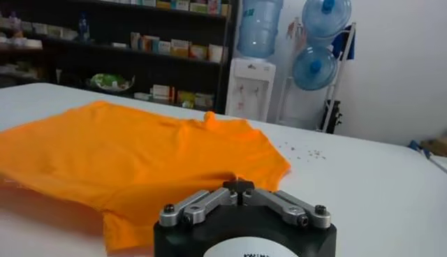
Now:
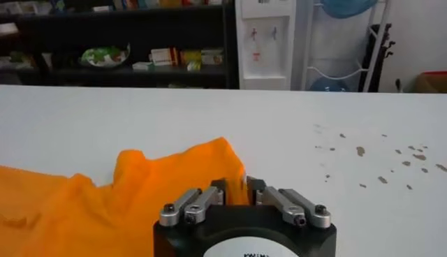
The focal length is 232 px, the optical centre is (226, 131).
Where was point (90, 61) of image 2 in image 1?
[97, 83]
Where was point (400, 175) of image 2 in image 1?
[308, 154]
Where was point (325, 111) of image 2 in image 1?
[281, 130]
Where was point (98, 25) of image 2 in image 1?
[112, 57]
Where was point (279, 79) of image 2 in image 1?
hidden
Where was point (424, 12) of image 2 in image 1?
[362, 98]
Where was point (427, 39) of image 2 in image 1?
[365, 117]
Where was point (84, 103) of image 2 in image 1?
[136, 105]
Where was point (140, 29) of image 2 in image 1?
[147, 67]
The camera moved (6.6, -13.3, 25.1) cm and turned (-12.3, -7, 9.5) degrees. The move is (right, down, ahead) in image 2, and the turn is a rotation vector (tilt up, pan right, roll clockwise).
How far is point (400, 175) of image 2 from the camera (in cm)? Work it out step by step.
Same point in image 1: (308, 154)
Lens distortion: small
Without the rotation = (308, 154) rotated by (12.3, 7, -9.5) degrees = (341, 87)
Parallax in y = 87 - 175 = -88 px
Pixels from centre = 87 - 131 = -44 px
Depth = (focal length · move down - pixels from centre · move ahead) / parallax = (232 · (-13.3) - (-44) · 25.1) / (-88) = (-3085.6 - (-1104.4)) / (-88) = -1981.2 / (-88) = 22.5 cm
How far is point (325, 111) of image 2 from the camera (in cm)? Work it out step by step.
Same point in image 1: (281, 130)
Lens distortion: small
Without the rotation = (281, 130) rotated by (12.3, 7, -9.5) degrees = (309, 66)
Parallax in y = 66 - 111 = -45 px
Pixels from centre = 66 - 131 = -65 px
Depth = (focal length · move down - pixels from centre · move ahead) / parallax = (232 · (-13.3) - (-65) · 25.1) / (-45) = (-3085.6 - (-1631.5)) / (-45) = -1454.1 / (-45) = 32.3 cm
